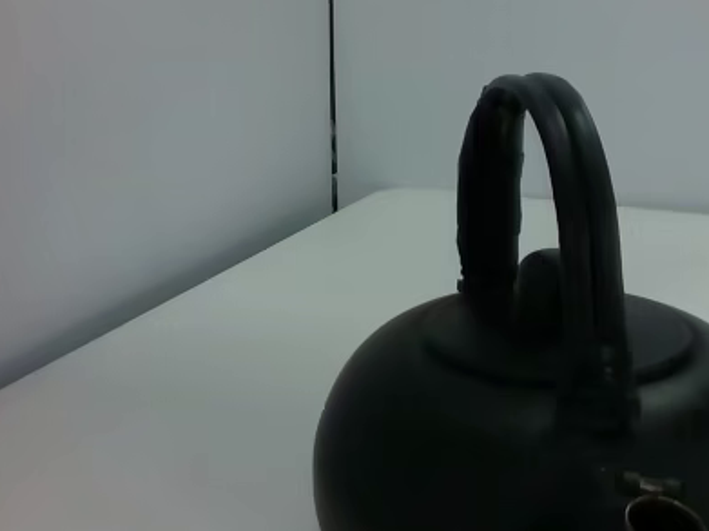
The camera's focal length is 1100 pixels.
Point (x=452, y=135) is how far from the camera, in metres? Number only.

0.800

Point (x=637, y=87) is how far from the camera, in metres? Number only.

0.742

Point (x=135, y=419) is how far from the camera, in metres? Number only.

0.464

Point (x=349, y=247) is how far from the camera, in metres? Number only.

0.701

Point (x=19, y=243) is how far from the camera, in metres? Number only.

0.524

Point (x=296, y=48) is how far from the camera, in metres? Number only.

0.750

